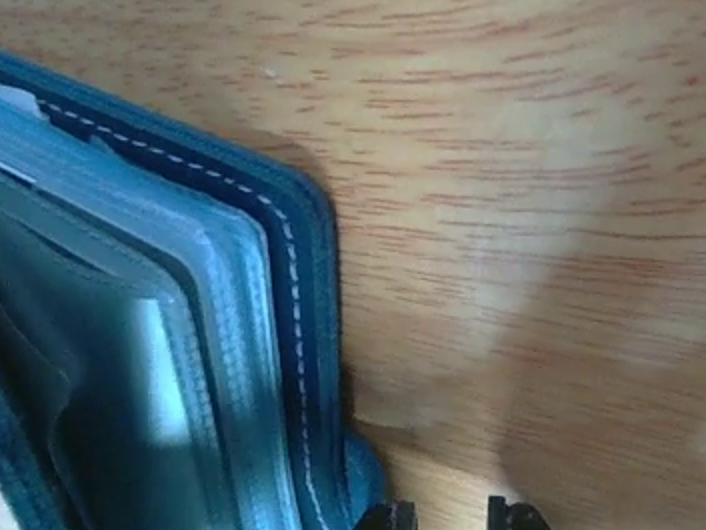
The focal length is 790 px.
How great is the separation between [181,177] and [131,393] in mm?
26

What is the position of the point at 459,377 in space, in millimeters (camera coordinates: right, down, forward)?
(12, 13, 88)

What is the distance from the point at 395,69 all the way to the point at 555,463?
4.7cm

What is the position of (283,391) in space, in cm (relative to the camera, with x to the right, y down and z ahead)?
(-0.8, 1.5, 9.5)

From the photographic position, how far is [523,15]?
0.192 ft

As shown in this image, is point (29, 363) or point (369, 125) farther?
point (29, 363)

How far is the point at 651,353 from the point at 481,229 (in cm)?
1.9

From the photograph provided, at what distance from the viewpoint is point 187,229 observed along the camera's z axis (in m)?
0.083

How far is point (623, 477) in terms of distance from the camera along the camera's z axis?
80 mm

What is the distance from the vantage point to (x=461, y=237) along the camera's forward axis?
76 millimetres

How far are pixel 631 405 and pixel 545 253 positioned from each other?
1.8 centimetres

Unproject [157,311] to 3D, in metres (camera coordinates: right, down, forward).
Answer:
(-0.020, 0.005, 0.085)

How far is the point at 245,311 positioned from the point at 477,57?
0.126 feet

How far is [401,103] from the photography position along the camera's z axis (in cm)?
7.1

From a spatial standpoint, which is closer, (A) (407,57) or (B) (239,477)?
(A) (407,57)

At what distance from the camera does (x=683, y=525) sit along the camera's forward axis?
0.079m

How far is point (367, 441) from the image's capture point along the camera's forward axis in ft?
0.352

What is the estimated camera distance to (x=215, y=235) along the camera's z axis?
0.083m

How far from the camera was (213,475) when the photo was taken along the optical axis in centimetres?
9.7

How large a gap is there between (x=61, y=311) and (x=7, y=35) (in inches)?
1.47
